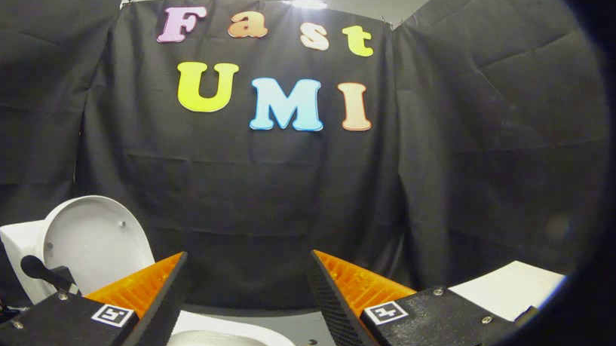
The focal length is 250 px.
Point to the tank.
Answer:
(17,247)

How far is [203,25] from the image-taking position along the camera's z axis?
1.135 m

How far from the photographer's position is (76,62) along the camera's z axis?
2.343 feet

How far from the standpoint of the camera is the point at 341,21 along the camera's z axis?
4.529ft

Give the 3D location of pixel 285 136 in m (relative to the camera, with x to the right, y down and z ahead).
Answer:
(-0.107, -0.200, 1.180)

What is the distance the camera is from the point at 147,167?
3.198ft

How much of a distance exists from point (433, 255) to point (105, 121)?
169.5 centimetres

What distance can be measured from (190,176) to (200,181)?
52 mm

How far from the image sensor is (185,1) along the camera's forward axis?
3.621 feet

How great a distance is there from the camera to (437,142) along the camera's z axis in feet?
3.398

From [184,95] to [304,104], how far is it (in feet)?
2.037

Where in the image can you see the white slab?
(510, 287)

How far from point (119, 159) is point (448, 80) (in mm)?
1648

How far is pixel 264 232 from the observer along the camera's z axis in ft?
3.618

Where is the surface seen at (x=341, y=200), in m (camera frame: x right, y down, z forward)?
(0.172, 0.159, 1.222)

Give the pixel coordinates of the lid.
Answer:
[97, 240]

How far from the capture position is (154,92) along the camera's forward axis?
0.996 m

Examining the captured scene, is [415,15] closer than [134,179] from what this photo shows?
No

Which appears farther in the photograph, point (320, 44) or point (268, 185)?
point (320, 44)

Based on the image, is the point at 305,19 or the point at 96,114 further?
the point at 305,19
